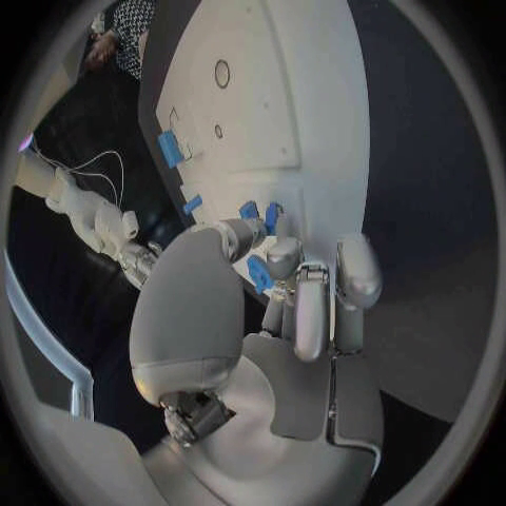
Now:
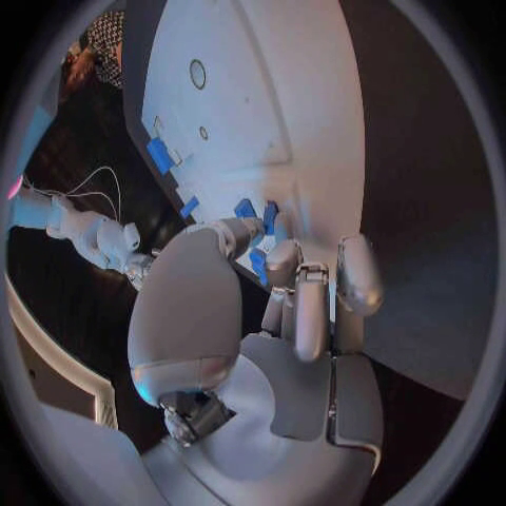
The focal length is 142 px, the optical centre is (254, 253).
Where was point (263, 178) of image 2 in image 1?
[271, 182]
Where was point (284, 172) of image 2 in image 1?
[292, 178]
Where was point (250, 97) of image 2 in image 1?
[269, 103]
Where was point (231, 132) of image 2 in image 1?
[246, 133]
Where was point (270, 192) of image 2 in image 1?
[276, 196]
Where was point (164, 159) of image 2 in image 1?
[174, 153]
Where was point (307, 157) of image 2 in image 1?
[315, 166]
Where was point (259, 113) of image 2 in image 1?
[276, 119]
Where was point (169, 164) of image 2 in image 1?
[177, 159]
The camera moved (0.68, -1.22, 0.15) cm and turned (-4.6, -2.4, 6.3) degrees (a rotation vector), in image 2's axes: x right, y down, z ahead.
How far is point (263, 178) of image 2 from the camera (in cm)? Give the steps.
Match in image 1: (271, 182)
Lens distortion: too large to triangulate
Depth by eye ≈ 12.2 cm
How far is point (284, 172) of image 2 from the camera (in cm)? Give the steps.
Match in image 1: (292, 178)
Lens distortion: too large to triangulate
Depth by eye ≈ 10.6 cm
